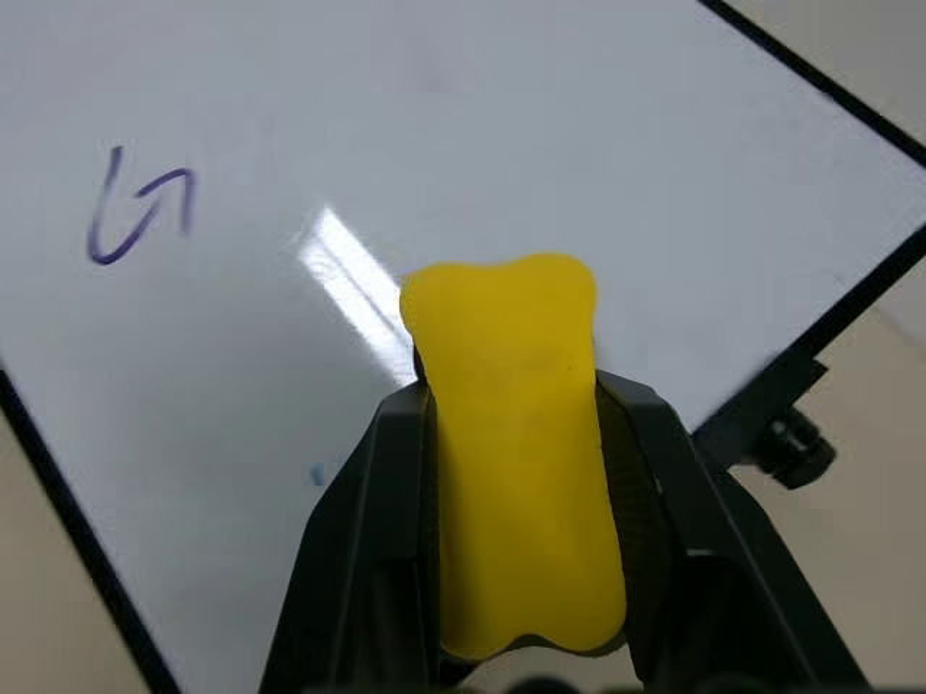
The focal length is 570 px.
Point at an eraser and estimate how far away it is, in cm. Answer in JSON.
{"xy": [512, 450], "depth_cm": 8.8}
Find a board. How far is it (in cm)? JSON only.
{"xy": [433, 130], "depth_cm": 14.0}
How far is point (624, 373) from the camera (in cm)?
11.8
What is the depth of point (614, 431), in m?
0.083
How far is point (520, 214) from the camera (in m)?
0.132
